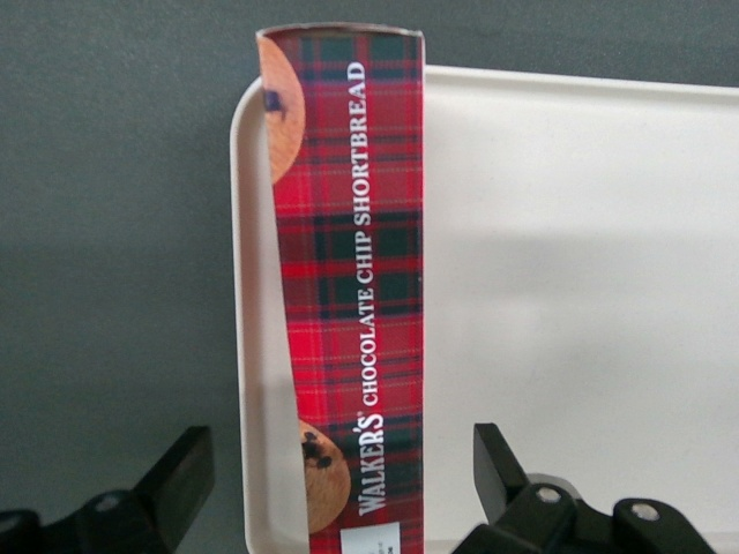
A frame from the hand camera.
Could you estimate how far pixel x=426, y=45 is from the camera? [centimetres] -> roughly 18.6 cm
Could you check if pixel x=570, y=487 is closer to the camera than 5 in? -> no
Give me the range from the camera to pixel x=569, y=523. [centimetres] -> roughly 9.4 cm
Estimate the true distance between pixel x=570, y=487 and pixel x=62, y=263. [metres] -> roughly 0.285 m
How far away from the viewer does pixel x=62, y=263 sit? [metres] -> roughly 0.195 m
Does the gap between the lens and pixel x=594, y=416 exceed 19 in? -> no
